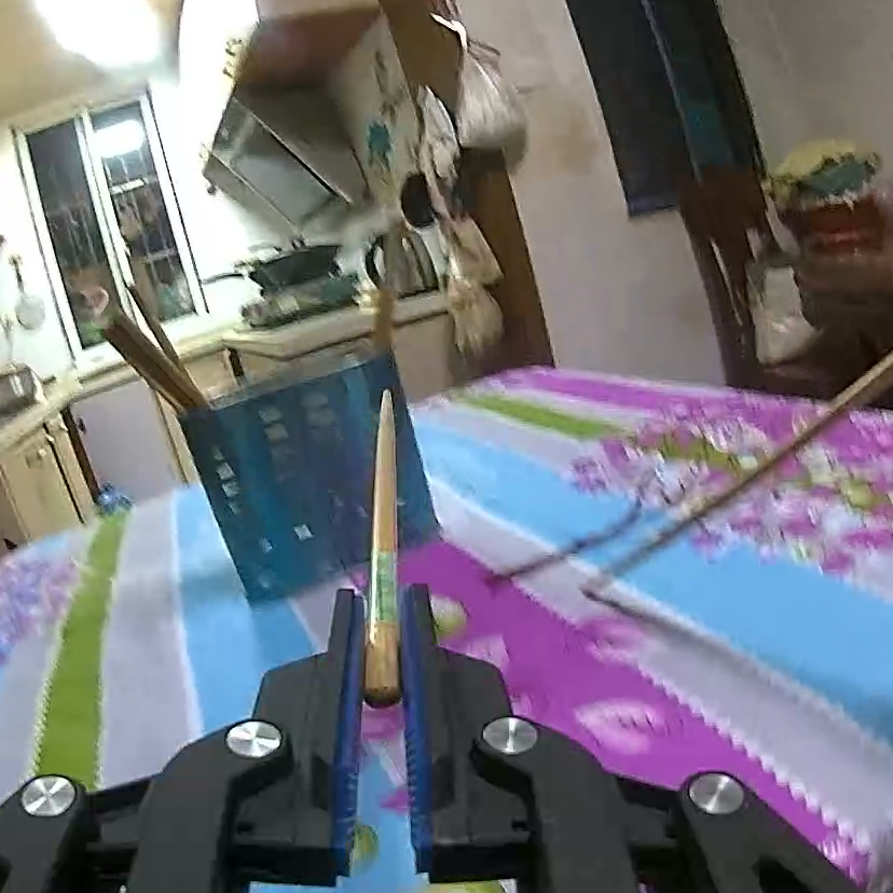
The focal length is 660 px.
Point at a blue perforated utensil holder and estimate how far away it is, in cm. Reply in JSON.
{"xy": [280, 451], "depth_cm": 42.0}
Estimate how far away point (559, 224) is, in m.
1.546
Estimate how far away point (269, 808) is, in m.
0.071
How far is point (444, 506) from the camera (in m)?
0.517
